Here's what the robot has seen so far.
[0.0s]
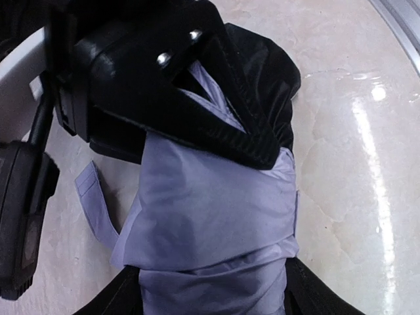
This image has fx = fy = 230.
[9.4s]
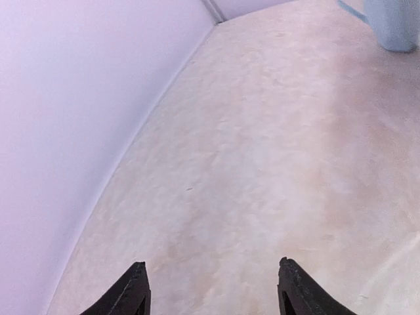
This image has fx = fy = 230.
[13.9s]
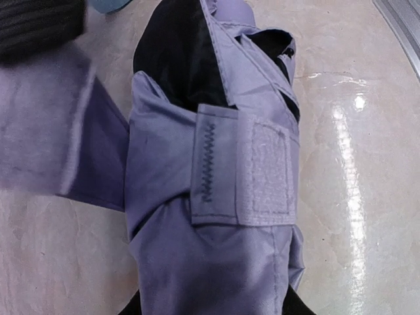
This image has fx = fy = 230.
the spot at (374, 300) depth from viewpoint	8.2 cm
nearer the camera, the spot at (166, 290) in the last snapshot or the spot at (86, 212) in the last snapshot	the spot at (166, 290) in the last snapshot
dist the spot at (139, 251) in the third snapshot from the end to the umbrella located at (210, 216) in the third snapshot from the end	3.2 cm
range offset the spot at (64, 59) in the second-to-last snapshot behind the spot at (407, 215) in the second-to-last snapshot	21.8 cm
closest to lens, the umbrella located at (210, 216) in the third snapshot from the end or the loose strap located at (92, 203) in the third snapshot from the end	the umbrella
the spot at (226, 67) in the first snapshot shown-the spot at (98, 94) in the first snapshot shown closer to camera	the spot at (98, 94) in the first snapshot shown
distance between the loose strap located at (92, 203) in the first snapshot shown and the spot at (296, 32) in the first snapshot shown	22.3 cm
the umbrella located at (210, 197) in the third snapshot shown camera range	5.8 cm
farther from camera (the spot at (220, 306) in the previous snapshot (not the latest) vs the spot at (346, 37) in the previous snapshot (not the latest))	the spot at (346, 37) in the previous snapshot (not the latest)
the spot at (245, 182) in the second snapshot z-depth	23.2 cm
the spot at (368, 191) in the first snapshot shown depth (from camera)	10.5 cm
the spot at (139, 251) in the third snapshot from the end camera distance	8.4 cm
